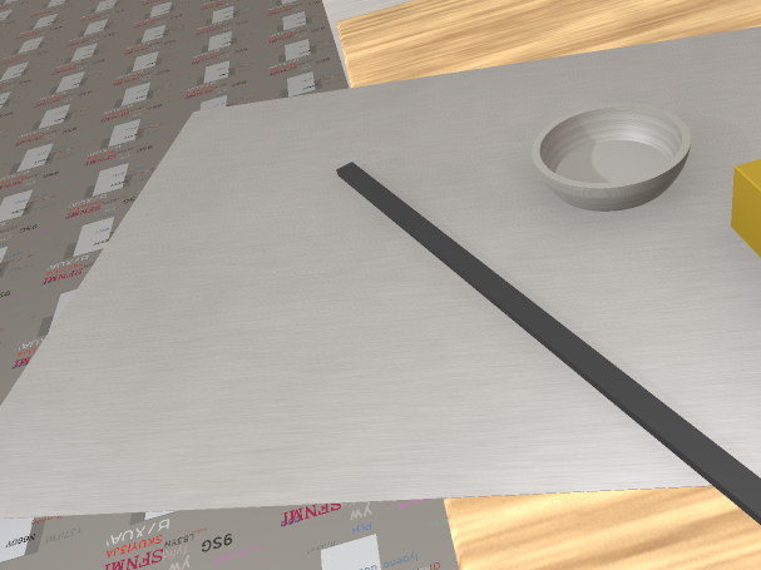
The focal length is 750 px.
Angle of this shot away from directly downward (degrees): 51
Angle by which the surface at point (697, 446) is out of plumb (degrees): 90
